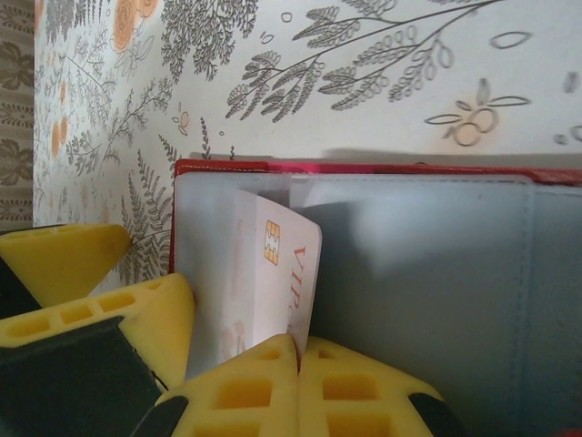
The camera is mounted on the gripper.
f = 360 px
Q: distance from the spot at pixel (563,259) to the spot at pixel (165,259), in cm? Answer in a sentence.
A: The 3D distance between the spot at pixel (563,259) and the spot at pixel (165,259) comes to 16.1 cm.
Q: Which one is more in the foreground, the spot at pixel (108,259) or the spot at pixel (165,259)? Answer in a sentence.
A: Comparing the spot at pixel (108,259) and the spot at pixel (165,259), the smaller distance from the camera belongs to the spot at pixel (165,259).
Q: Estimate depth: the spot at pixel (493,256). (Unit: cm) Answer in a sentence.
A: In camera coordinates, the spot at pixel (493,256) has a depth of 6.9 cm.
Q: Could you tell me how far apart the spot at pixel (493,256) and the spot at pixel (564,391) really are, in cm? Answer in a sentence.
A: The direct distance between the spot at pixel (493,256) and the spot at pixel (564,391) works out to 2.5 cm.
Q: Is the gap between the camera and the spot at pixel (563,259) smaller than 8 cm? True or false?
A: True.
Q: As seen in the photo, which lies farther from the camera: the spot at pixel (203,82) or the spot at pixel (564,391)? Answer in a sentence.
A: Out of the spot at pixel (203,82) and the spot at pixel (564,391), the one further from the camera is the spot at pixel (203,82).
Q: Give the 3D distance separating the spot at pixel (407,256) and the spot at pixel (203,82). (Unit: cm) Answer in a sentence.
A: The estimated distance from the spot at pixel (203,82) to the spot at pixel (407,256) is 11.7 cm.
Q: Tell me the distance from the viewpoint to the spot at pixel (407,256). (Unit: cm) Answer in a sentence.
A: In this image, the depth of the spot at pixel (407,256) is roughly 8.1 cm.
